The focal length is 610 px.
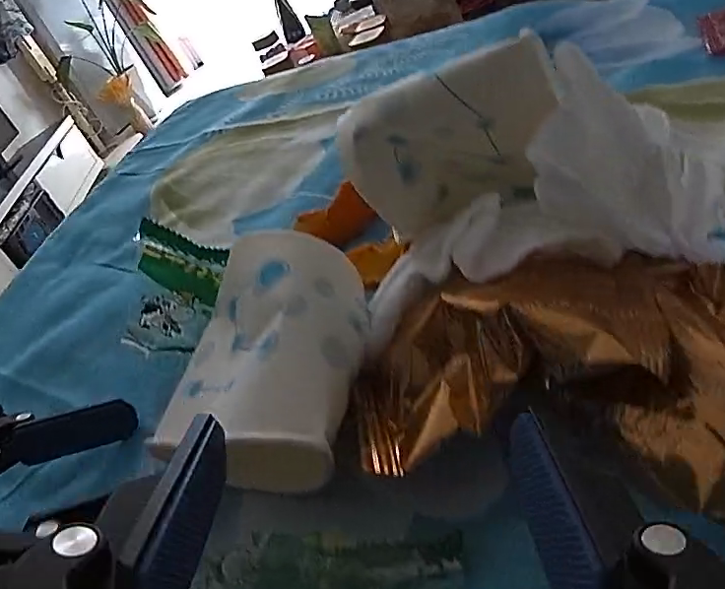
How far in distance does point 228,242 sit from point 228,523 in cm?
16.7

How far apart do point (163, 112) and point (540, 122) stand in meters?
3.67

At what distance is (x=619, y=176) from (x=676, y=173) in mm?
17

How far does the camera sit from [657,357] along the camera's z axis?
4.78 inches

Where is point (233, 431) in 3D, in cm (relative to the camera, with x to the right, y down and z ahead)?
(-3.4, 3.6, 15.5)

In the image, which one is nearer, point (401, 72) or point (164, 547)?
point (164, 547)

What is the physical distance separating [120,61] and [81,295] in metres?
3.41

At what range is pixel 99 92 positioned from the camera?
306.1 cm

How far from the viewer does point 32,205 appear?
225.0 centimetres

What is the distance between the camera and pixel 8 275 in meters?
2.00

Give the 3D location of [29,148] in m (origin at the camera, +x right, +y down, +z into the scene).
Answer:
(-1.663, -0.717, 2.633)

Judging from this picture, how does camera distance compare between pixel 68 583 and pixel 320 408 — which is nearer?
pixel 68 583

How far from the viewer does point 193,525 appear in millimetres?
95

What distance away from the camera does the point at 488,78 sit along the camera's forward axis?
0.15 metres

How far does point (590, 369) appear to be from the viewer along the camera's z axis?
128 mm

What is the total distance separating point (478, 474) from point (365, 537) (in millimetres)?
36

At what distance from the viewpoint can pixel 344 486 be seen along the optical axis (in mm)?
177

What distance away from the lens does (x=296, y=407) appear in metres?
0.16

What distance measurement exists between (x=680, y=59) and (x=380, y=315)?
0.712 feet

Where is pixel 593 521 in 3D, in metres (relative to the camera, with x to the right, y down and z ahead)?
(0.034, 0.034, 0.080)

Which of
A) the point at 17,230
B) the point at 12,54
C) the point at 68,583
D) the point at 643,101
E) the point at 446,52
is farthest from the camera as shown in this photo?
the point at 12,54

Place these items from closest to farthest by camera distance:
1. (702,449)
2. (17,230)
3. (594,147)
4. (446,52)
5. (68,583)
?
(68,583), (702,449), (594,147), (446,52), (17,230)

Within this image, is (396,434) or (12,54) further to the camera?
(12,54)
